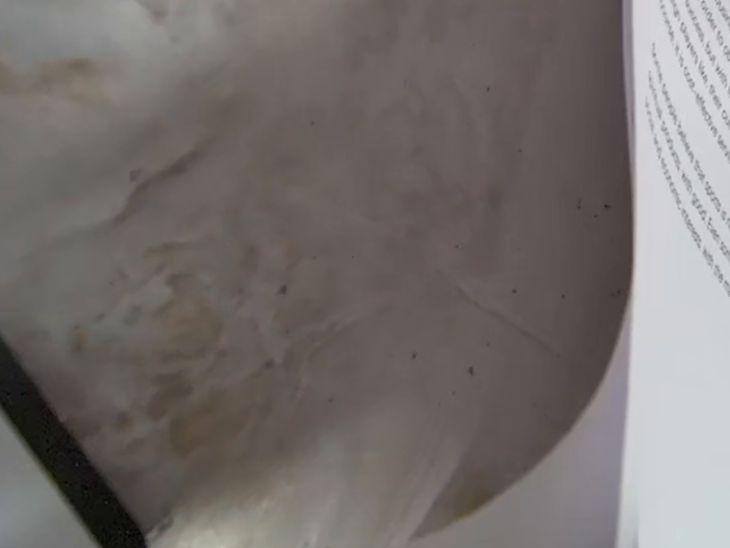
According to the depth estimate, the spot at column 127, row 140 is 4.4 inches from the camera.
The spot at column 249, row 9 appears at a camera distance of 4.6 inches.
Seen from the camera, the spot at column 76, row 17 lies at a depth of 4.2 inches.
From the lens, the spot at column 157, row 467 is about 4.7 inches away.
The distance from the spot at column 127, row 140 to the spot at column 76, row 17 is 0.6 inches.
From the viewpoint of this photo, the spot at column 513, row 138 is 5.7 inches away.
